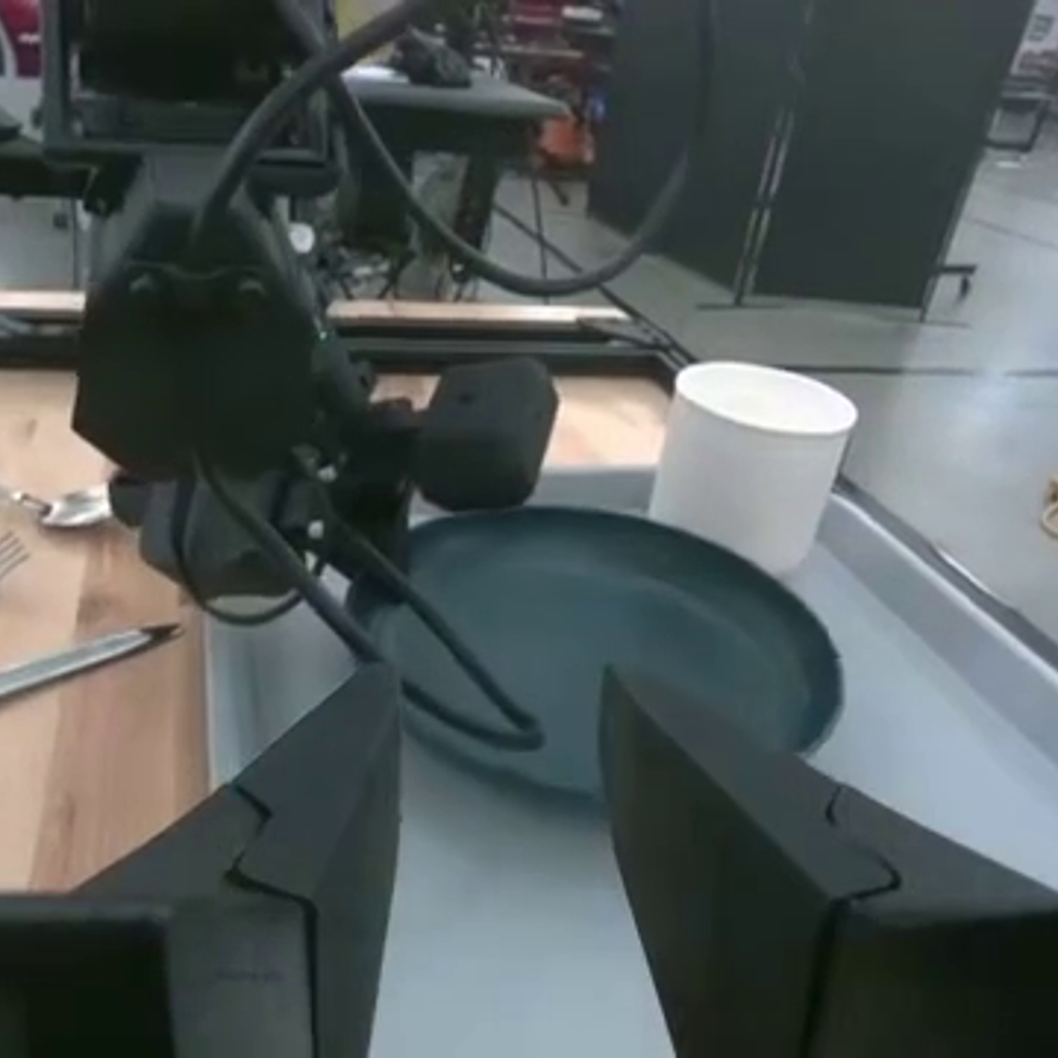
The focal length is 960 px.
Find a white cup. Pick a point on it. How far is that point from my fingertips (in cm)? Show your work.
Where the fingertips would meet: pixel (503, 696), depth ≈ 10.9 cm
White cup: pixel (762, 424), depth ≈ 44.1 cm
Forward = object depth - fingertip depth = 44.1 - 10.9 = 33.2 cm
Right of the fingertips ≈ 15.2 cm
Down from the fingertips ≈ -6.9 cm
Total distance = sqrt(forward^2 + right^2 + down^2) = sqrt(33.2^2 + 15.2^2 + (-6.9)^2) = 37.2 cm
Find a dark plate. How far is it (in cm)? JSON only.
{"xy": [577, 592], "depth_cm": 43.8}
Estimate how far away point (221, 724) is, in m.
0.338
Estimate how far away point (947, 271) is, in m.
4.750
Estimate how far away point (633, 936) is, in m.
0.300
